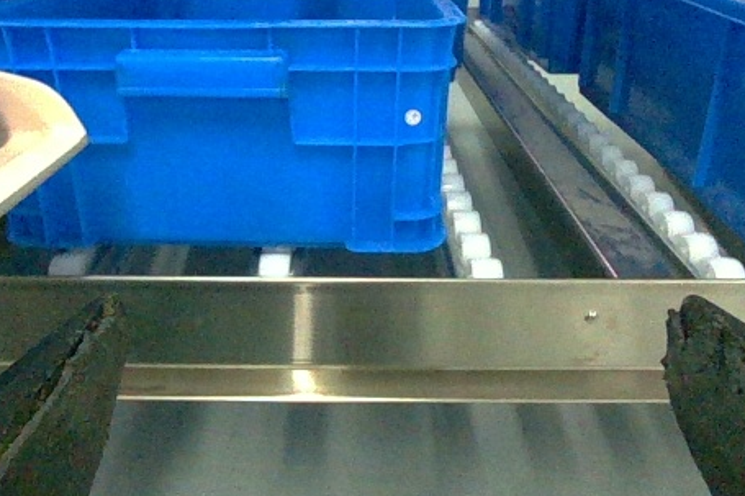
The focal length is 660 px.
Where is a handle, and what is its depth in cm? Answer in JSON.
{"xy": [148, 72], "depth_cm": 39.0}
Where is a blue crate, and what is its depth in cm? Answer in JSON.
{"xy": [261, 97], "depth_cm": 39.4}
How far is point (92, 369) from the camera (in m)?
0.085
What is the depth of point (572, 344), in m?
0.424
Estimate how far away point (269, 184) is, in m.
0.439
